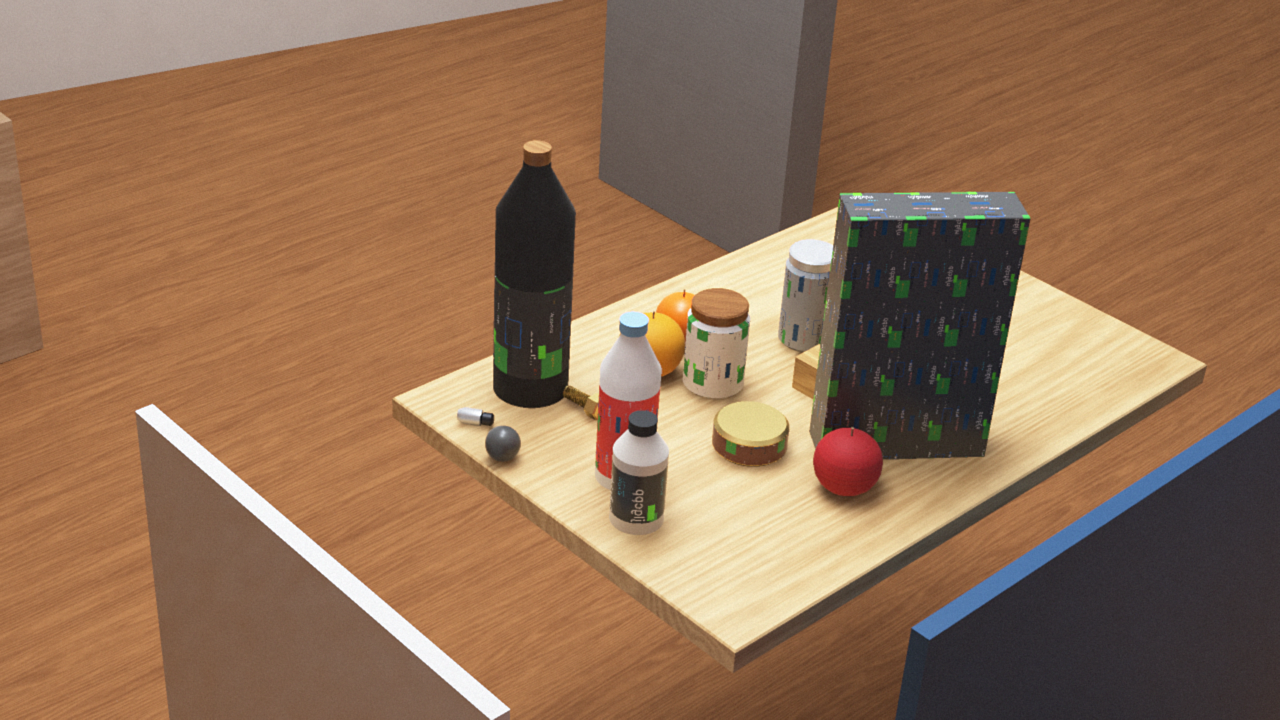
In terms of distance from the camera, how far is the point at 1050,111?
14.702ft

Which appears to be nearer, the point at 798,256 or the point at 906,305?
the point at 906,305

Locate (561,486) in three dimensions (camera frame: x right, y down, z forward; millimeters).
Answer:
(-85, 137, 2024)

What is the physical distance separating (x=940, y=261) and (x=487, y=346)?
1631 mm

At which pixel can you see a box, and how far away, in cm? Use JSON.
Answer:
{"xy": [918, 319], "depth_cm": 199.9}

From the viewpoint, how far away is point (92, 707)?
2638mm

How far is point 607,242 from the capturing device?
3.83 meters

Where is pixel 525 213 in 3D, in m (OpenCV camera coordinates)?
(-0.123, -0.158, 2.017)

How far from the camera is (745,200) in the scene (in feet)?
12.23

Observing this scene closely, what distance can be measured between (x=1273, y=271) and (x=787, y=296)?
6.551 ft

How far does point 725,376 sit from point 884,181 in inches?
81.07

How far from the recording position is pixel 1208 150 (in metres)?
4.35

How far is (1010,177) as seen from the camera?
13.705 ft

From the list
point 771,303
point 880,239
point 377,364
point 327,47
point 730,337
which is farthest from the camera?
point 327,47

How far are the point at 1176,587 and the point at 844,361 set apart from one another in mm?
416

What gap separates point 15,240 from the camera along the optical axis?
3.24 m

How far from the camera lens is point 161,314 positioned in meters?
3.51

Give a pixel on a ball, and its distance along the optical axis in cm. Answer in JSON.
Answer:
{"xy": [502, 443], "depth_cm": 203.0}

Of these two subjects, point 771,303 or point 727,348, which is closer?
point 727,348
